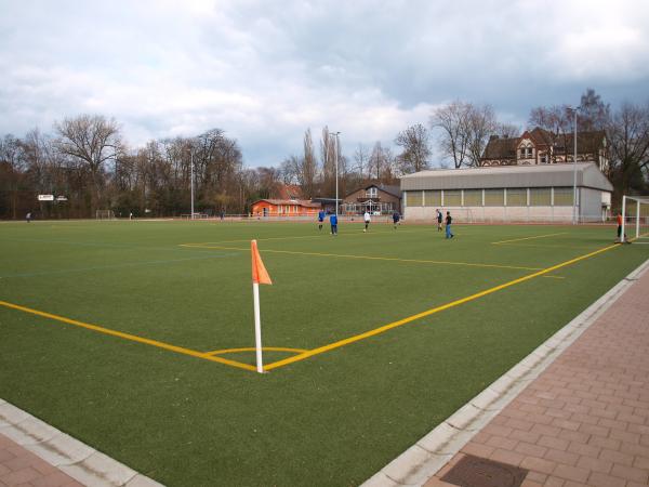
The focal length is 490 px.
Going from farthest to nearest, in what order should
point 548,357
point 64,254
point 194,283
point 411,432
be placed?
point 64,254
point 194,283
point 548,357
point 411,432

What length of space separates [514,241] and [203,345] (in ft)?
76.3

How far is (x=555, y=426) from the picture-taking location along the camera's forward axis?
4.24 m

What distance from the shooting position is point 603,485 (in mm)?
3354

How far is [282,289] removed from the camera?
11.5 metres

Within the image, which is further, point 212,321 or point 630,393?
point 212,321

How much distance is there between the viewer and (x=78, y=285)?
12.4 metres

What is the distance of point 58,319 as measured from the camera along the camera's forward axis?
852cm

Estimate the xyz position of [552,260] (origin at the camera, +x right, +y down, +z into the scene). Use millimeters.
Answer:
(8148, 600, 17594)

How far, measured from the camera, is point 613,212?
233ft

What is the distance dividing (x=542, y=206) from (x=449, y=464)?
2310 inches

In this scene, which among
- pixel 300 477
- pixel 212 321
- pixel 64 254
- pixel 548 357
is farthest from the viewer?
pixel 64 254

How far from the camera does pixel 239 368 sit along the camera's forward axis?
19.2ft

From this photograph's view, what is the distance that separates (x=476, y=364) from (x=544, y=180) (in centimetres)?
5570

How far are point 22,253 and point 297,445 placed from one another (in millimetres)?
21462

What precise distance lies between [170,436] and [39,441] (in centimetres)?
107

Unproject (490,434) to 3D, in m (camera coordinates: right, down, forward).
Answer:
(1.39, 1.60, 4.11)

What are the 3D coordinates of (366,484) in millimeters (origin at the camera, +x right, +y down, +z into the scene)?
(287, 1657, 3385)

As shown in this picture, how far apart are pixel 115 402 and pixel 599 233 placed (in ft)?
126

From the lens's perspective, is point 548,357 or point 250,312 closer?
point 548,357

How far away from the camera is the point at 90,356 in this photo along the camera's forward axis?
636cm

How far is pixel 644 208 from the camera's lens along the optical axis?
175 feet

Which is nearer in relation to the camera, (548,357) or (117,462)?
(117,462)
